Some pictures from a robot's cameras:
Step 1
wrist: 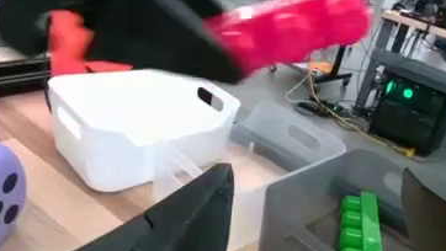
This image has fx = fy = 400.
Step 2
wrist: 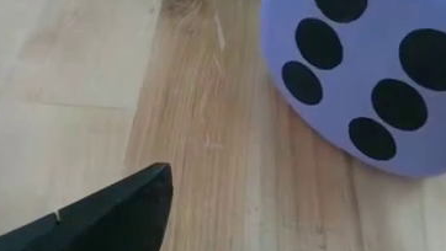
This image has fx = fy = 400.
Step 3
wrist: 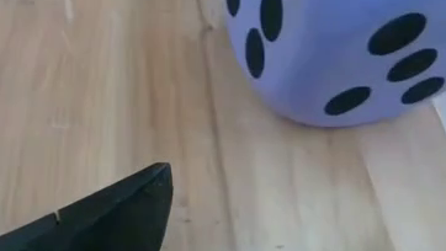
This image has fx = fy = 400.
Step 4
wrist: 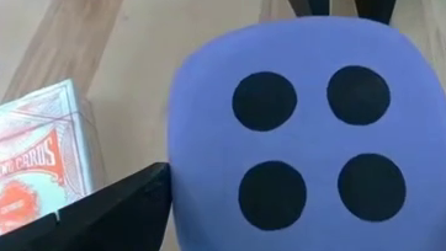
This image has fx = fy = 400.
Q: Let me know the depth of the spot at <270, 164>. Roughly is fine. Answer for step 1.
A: About 55cm
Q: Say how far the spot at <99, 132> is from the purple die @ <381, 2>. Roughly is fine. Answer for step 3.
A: About 9cm
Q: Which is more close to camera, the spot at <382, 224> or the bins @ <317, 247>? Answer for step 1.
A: The bins @ <317, 247>
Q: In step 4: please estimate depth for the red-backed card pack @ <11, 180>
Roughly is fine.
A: About 19cm
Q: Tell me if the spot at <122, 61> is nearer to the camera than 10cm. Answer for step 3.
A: No
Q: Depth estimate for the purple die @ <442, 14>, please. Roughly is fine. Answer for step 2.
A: About 8cm
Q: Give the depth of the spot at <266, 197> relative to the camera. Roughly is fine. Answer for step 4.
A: About 10cm
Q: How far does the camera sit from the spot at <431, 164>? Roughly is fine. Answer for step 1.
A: About 259cm
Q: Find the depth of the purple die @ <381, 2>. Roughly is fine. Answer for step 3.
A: About 9cm
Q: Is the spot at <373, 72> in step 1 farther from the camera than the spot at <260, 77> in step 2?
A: Yes
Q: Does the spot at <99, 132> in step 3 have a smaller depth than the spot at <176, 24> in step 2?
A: Yes
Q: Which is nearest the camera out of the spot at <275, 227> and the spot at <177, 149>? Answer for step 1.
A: The spot at <275, 227>
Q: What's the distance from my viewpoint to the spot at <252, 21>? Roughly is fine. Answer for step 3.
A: About 13cm
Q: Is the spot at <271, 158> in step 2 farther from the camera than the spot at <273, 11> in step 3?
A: Yes
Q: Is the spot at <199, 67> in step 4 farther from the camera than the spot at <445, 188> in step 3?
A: No
